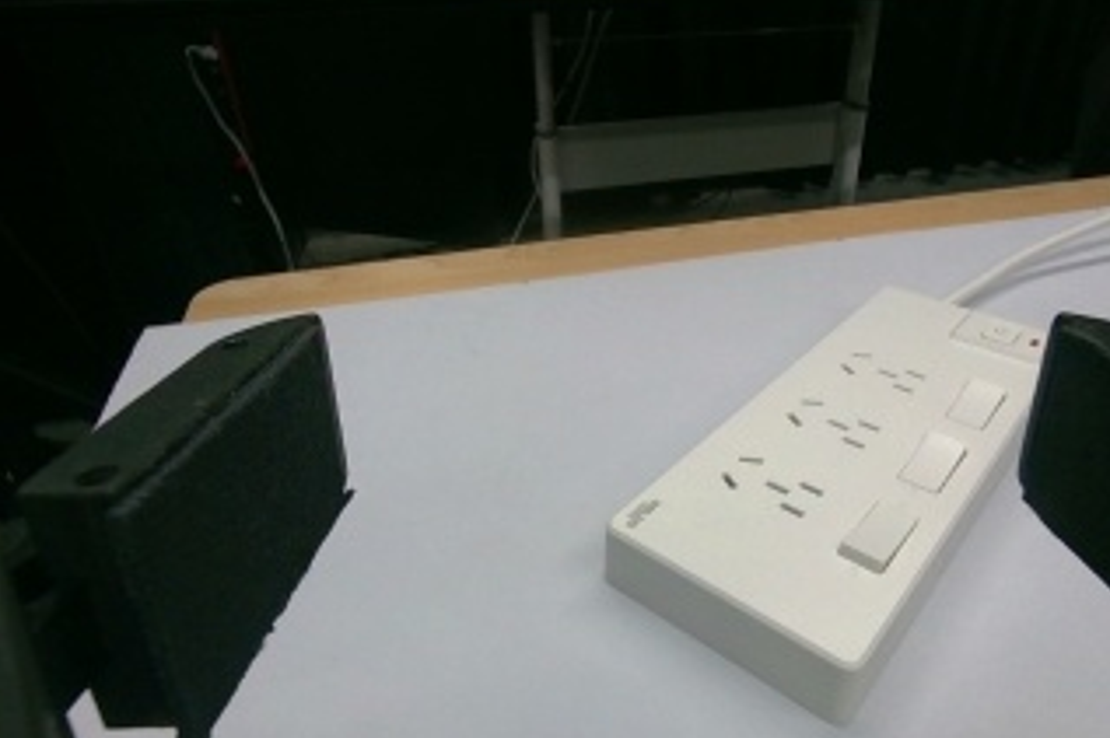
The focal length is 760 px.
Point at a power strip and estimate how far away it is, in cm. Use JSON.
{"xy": [782, 543], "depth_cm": 23.6}
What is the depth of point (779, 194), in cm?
211.2
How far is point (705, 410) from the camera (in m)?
0.338
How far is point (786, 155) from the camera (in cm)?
198.1
